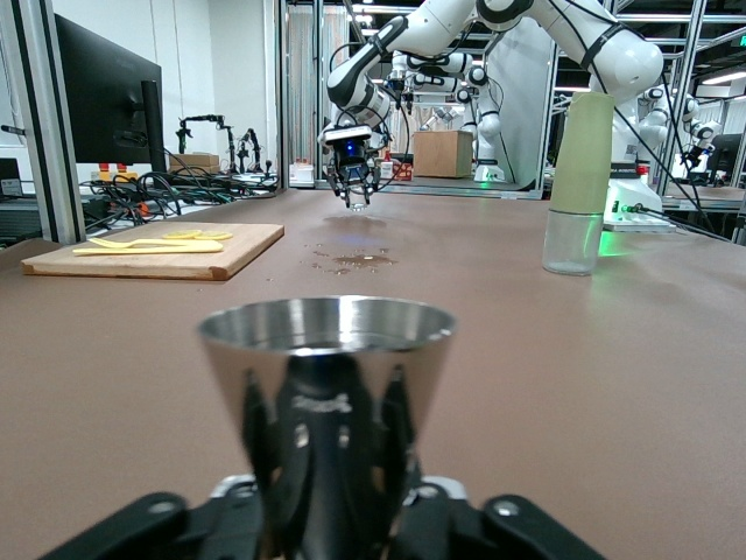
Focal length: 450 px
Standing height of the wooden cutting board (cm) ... 1.9
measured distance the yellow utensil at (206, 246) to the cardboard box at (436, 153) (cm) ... 307.9
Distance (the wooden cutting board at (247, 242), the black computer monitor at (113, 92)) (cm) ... 89.1
